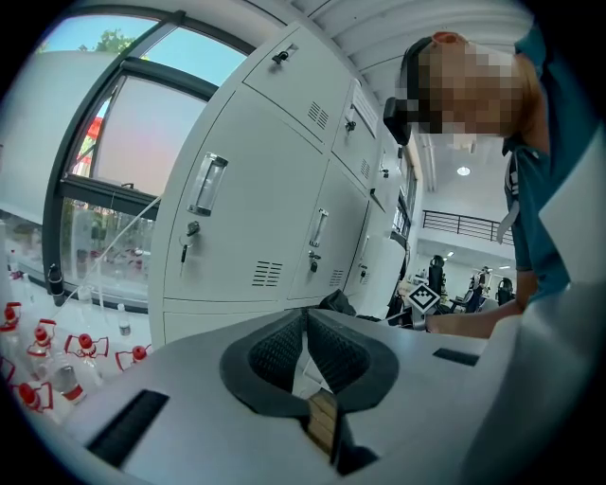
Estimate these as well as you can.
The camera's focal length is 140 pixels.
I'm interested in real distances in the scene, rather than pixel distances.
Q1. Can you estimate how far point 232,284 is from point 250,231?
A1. That's roughly 5 inches.

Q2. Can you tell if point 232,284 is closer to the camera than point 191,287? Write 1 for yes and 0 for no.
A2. 0

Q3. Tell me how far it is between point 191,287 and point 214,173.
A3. roughly 9 inches

